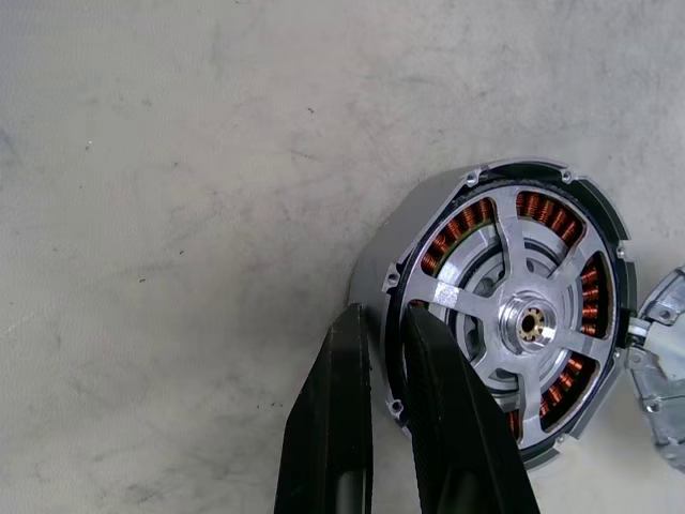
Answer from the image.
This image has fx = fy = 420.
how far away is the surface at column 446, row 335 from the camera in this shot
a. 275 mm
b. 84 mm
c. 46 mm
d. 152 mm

b

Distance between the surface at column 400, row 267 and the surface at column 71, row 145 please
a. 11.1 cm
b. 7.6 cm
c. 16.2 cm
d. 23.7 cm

b

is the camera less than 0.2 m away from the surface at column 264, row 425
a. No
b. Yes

b

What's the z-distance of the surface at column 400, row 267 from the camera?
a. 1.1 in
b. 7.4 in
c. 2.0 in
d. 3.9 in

d

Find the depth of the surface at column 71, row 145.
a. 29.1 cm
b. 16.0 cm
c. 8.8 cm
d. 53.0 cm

c

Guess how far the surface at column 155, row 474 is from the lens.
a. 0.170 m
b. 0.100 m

b

